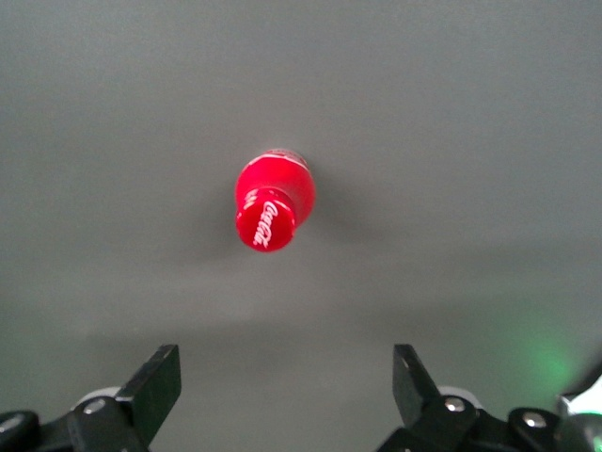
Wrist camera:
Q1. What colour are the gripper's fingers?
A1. Black

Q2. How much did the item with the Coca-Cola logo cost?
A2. The photo can't show what it cost.

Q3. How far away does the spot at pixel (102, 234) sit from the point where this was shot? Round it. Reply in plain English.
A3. It's about 34 cm away.

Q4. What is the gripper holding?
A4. Nothing

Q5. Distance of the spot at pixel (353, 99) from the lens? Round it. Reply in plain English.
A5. The camera is 32 cm from the spot at pixel (353, 99).

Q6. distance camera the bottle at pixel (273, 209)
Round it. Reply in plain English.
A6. 19 cm or so.

